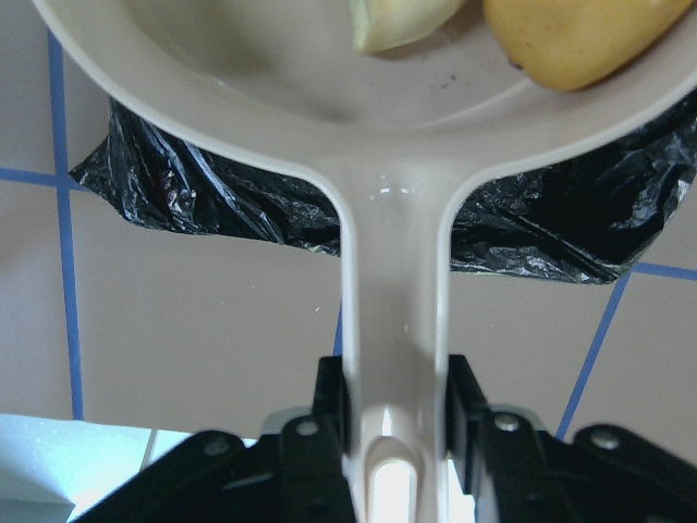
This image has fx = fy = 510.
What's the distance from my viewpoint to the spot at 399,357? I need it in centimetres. ~13.8 cm
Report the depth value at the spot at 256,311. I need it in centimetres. ~45.3 cm
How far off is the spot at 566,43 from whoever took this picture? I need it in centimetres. ~16.1 cm
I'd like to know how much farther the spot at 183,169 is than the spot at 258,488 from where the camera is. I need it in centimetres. ~20.0 cm
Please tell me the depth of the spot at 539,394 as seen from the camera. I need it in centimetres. ~50.0 cm
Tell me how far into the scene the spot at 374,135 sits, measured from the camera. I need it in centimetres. ~16.7 cm
